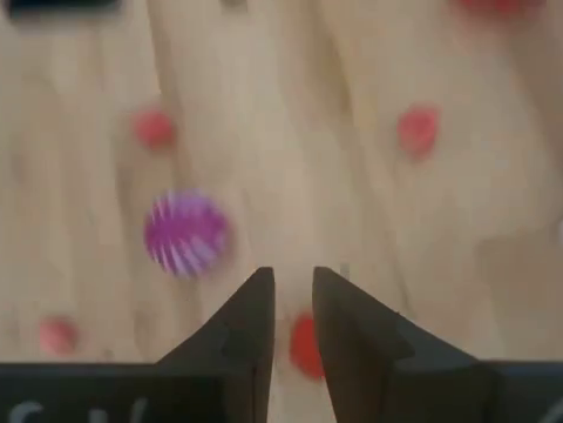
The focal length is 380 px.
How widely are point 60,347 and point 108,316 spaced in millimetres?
39

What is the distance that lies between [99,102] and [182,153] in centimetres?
8.9

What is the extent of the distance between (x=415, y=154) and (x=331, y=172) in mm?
57

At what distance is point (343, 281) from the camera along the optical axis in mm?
96

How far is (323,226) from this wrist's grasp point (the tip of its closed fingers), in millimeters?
149

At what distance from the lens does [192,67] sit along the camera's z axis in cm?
29.8

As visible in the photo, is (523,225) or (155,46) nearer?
(523,225)

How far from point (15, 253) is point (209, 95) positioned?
7.63 inches

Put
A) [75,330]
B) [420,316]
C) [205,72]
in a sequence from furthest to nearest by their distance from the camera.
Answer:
[205,72] → [75,330] → [420,316]

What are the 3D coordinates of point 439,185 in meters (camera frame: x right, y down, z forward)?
(0.102, -0.017, 0.253)

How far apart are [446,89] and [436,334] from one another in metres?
0.162

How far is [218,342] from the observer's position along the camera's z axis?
63 mm

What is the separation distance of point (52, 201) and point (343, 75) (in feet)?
0.794

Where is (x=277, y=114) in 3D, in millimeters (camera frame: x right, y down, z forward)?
(-3, -70, 279)

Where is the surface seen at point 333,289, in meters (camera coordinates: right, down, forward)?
(0.012, 0.018, 0.089)

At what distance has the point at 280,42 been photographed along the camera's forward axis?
0.292 meters

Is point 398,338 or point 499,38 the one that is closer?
point 398,338

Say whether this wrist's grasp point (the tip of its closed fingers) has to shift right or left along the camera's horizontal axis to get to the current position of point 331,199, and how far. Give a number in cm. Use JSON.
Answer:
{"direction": "right", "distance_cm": 2.9}

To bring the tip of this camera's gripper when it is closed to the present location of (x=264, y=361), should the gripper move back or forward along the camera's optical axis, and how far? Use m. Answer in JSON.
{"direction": "back", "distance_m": 0.042}

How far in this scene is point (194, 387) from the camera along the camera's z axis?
3.4 cm

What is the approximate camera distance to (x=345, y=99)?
274mm

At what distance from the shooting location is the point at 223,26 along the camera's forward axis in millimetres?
303

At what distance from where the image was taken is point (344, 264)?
24.9cm

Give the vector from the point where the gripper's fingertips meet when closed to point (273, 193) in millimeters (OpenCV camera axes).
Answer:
(-10, -32, 157)

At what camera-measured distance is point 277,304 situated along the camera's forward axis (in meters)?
0.249

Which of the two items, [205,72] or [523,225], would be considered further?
[205,72]

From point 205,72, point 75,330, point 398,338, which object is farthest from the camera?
point 205,72
